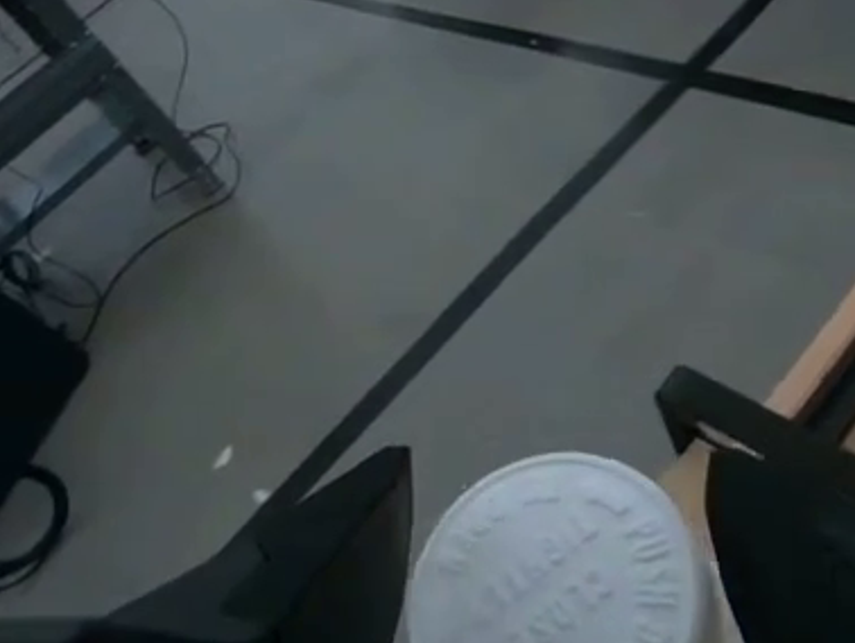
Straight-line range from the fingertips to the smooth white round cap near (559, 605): 20 mm.
